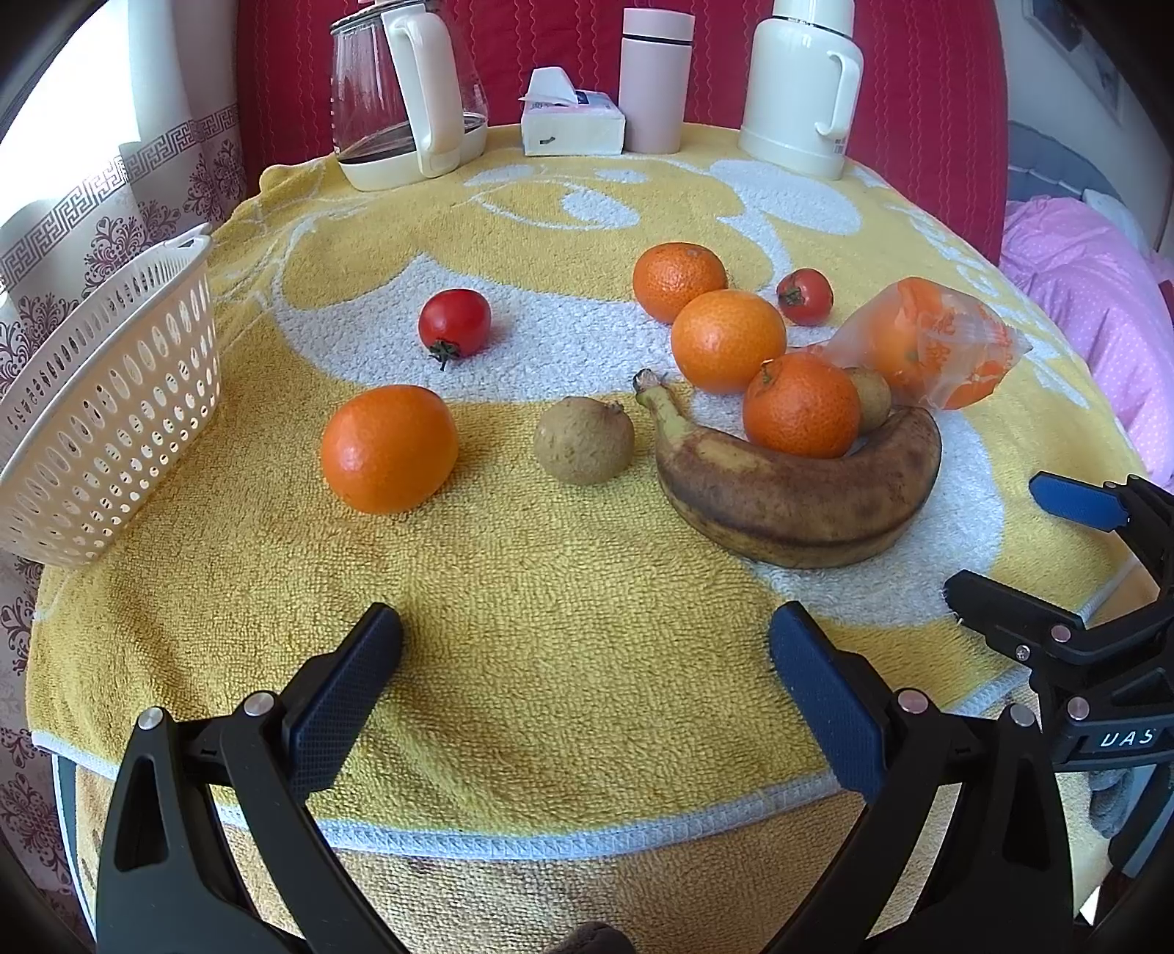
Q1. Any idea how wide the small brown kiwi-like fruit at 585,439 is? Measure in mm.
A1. In reality, the small brown kiwi-like fruit at 585,439 is 28 millimeters wide.

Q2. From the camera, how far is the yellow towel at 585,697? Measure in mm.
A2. Seen from the camera, the yellow towel at 585,697 lies at a depth of 99 millimeters.

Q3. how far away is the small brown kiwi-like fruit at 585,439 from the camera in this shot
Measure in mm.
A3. The camera is separated from the small brown kiwi-like fruit at 585,439 by 121 millimeters.

